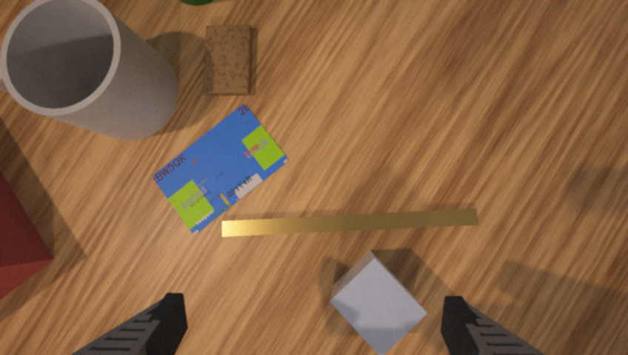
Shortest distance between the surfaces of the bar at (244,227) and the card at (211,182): 0.5 centimeters
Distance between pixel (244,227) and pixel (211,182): 4.1 centimeters
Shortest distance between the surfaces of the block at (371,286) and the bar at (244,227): 1.4 centimeters
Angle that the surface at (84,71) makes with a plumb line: 0°
